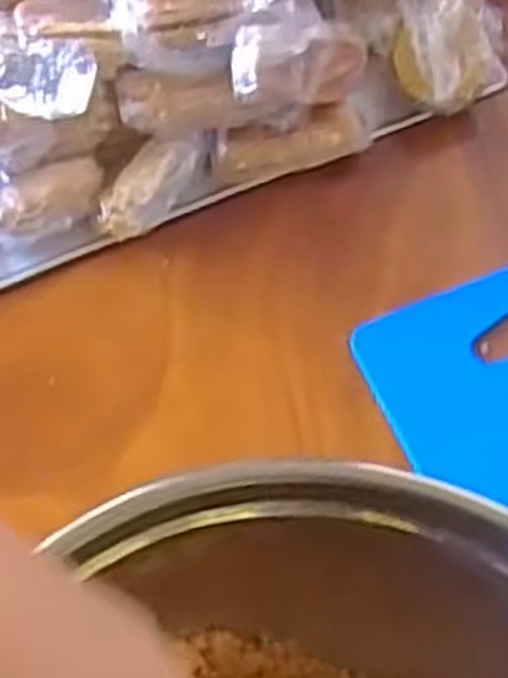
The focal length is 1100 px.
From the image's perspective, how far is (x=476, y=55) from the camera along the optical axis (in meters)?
0.658

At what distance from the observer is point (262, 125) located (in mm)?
639

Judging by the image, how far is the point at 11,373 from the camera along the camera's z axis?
1.965 ft

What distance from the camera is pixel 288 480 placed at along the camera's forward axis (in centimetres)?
42.8

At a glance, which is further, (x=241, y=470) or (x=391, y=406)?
(x=391, y=406)

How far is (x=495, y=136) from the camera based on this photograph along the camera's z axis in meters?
0.686

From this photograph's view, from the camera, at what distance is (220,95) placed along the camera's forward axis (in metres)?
0.616

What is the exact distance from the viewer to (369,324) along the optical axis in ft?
2.053

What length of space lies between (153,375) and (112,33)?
0.619ft

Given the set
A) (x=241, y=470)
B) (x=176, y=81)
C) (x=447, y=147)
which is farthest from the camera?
(x=447, y=147)

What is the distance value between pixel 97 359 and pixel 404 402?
0.558 feet

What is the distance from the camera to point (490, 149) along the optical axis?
2.238 feet

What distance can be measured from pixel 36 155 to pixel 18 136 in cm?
1.7

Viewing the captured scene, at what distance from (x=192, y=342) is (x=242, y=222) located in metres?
0.083

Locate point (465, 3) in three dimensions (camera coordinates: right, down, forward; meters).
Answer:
(0.128, -0.202, 0.665)

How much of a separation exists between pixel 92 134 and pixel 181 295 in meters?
0.108

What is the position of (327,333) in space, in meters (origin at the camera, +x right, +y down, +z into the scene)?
(0.041, -0.003, 0.622)

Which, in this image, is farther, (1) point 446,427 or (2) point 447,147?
(2) point 447,147

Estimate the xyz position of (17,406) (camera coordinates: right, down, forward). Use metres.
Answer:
(-0.130, 0.037, 0.600)

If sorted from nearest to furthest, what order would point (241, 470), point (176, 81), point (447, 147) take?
point (241, 470)
point (176, 81)
point (447, 147)

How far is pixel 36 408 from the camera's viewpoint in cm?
60.1

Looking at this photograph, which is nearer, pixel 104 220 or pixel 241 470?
pixel 241 470

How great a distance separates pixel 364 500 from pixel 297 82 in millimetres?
262
